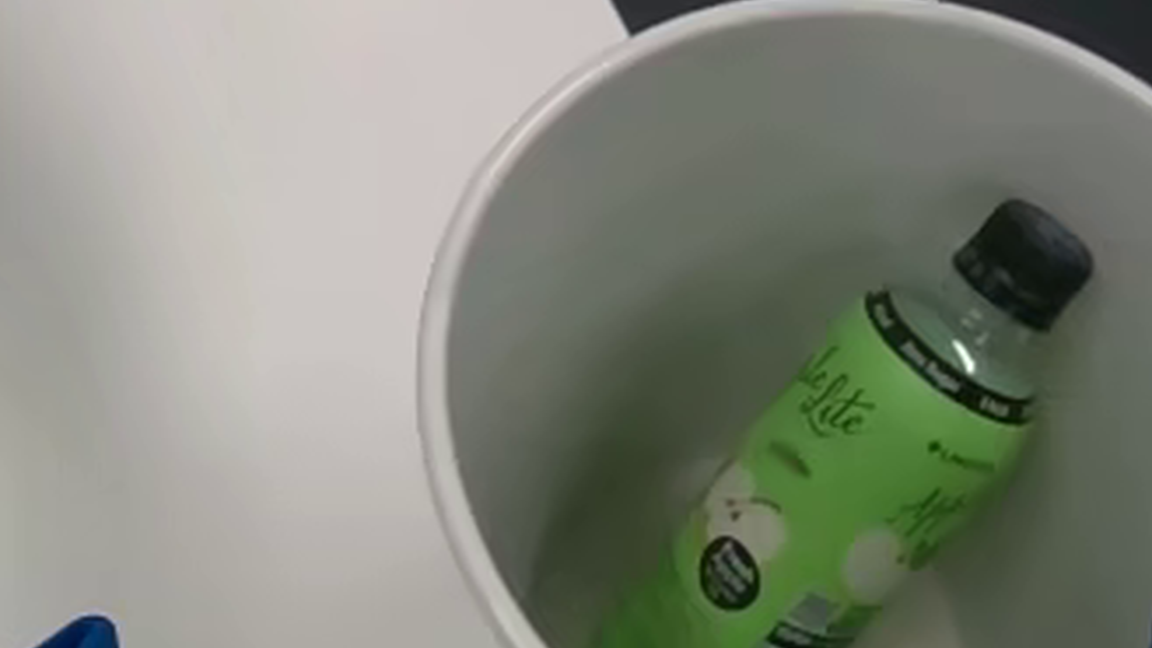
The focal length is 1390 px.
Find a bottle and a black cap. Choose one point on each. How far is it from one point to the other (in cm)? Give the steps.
Bottle: pixel (894, 425), depth ≈ 36.1 cm
Black cap: pixel (1024, 260), depth ≈ 35.7 cm
Offset in the image plane ≈ 5.4 cm
Depth offset = 36.1 − 35.7 = 0.4 cm
Straight-line distance = √(offset in the image plane² + depth offset²) = √(5.4² + 0.4²) = 5.4 cm
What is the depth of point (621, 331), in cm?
42.1
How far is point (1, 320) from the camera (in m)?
0.533
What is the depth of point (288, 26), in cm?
62.2
